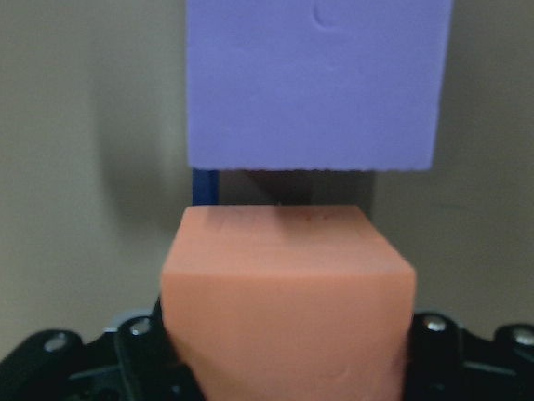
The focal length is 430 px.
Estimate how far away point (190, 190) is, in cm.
16.5
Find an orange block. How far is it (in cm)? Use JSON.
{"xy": [288, 299], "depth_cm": 10.4}
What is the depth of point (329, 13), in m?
0.094
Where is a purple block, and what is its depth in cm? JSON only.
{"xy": [315, 51], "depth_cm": 9.5}
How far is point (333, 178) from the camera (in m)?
0.160
